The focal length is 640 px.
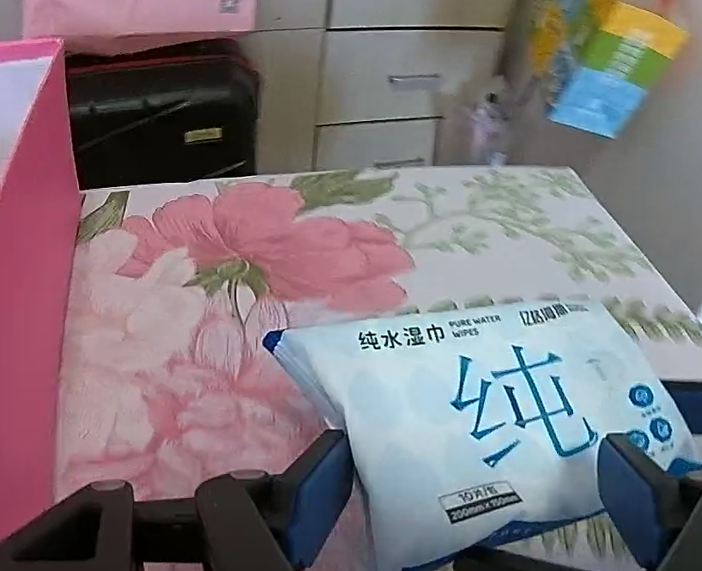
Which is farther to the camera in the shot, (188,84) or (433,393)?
(188,84)

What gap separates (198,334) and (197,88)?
0.566m

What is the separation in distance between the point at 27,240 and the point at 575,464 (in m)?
0.214

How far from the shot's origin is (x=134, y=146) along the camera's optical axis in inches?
30.85

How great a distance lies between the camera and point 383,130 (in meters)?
1.180

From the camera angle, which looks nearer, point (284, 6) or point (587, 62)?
point (587, 62)

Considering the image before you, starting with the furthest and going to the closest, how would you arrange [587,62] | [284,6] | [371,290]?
[284,6], [587,62], [371,290]

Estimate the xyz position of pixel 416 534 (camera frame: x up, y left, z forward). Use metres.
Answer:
(-0.059, -0.014, 0.143)

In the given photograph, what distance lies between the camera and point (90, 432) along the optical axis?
0.260 meters

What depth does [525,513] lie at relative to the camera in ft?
0.474

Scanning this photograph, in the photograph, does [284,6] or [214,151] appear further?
[284,6]

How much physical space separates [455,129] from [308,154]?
27.7 centimetres

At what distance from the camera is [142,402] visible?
0.275 m

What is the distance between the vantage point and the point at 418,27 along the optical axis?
104.6 centimetres

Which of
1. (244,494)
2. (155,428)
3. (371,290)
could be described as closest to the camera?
(244,494)

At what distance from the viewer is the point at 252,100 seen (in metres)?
0.825

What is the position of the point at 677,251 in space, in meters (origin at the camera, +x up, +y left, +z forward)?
(0.046, -0.415, 0.743)

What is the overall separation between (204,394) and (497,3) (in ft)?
3.293

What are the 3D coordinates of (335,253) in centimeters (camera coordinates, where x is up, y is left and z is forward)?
(1.8, 0.9, 36.2)

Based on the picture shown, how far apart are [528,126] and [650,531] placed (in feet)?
3.499

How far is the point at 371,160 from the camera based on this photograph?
4.011 ft

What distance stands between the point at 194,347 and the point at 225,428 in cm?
4.9

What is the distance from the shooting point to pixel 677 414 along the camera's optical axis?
17.2 cm
